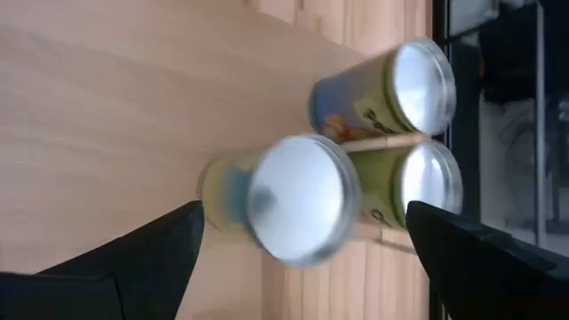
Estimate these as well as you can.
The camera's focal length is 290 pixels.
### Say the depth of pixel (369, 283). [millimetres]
approx. 362 millimetres

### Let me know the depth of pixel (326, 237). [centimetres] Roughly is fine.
approx. 16 centimetres

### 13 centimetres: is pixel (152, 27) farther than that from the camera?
yes

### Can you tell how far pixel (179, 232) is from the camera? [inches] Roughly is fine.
approx. 3 inches

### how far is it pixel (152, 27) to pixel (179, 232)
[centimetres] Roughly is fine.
approx. 18 centimetres

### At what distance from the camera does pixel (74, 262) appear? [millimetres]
approx. 60 millimetres

